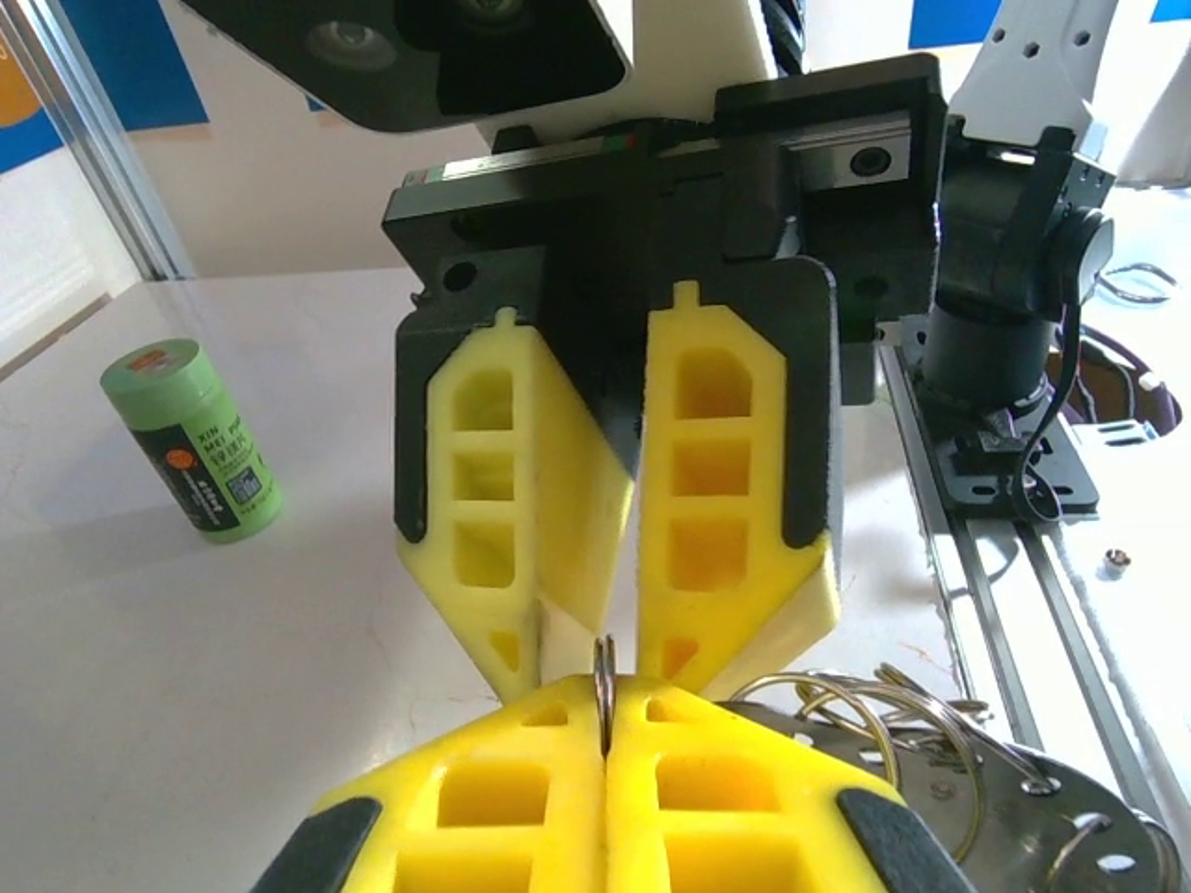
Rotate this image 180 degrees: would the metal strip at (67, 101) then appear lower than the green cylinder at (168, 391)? Yes
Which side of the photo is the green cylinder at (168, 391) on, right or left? Left
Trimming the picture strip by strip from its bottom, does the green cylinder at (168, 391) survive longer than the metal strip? No
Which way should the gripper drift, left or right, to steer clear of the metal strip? Right
